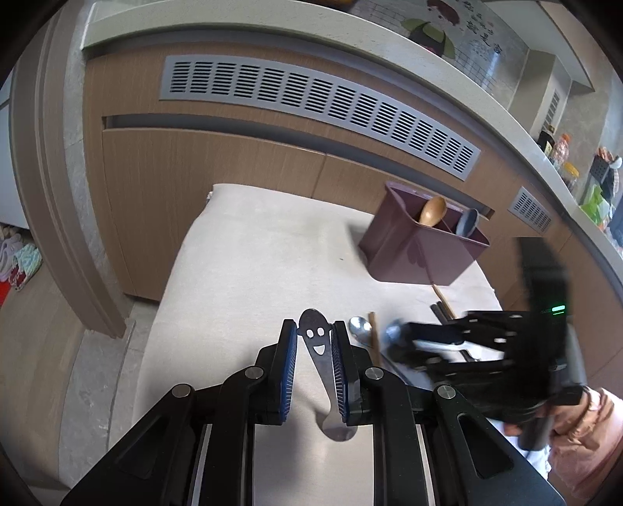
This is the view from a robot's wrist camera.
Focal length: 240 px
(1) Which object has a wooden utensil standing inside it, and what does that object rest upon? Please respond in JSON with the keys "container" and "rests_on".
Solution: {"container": "purple utensil holder", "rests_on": "white-covered table"}
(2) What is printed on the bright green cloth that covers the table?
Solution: The table covering is plain white.
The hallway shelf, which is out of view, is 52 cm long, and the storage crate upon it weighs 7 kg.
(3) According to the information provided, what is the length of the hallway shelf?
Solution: The hallway shelf is stated to be 52 cm long.
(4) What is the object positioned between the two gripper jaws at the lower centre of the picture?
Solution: It is a metal spoon with a face cut into the end of its handle.
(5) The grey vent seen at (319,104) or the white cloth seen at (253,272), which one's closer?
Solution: Looks like the white cloth.
